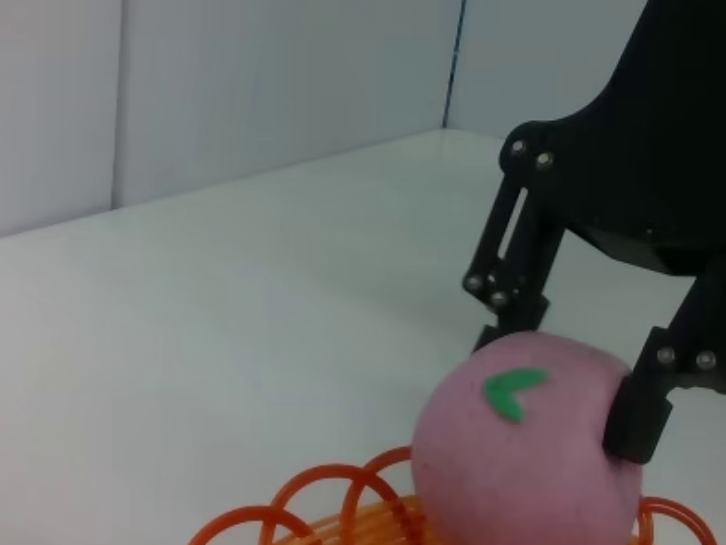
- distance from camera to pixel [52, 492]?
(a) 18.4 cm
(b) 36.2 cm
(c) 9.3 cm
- b
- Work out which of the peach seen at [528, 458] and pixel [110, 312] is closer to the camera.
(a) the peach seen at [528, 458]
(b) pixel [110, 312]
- a
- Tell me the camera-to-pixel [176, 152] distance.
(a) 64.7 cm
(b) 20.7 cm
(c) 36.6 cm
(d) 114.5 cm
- a
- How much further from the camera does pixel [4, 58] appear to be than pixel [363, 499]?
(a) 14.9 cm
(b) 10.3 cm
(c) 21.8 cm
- a
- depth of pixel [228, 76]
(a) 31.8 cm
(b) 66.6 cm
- b
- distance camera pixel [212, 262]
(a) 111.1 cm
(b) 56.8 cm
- b
